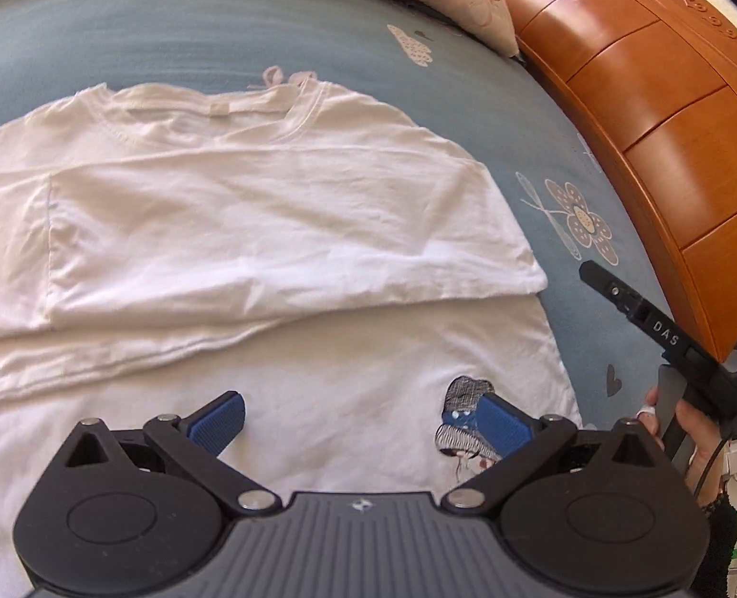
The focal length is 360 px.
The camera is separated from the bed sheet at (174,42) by 232 millimeters.
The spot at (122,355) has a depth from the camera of 130 millimeters.
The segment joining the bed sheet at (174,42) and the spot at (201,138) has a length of 156 millimeters.
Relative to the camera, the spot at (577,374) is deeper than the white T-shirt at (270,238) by 88 millimeters.
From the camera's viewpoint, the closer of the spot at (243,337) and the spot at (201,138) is the spot at (243,337).
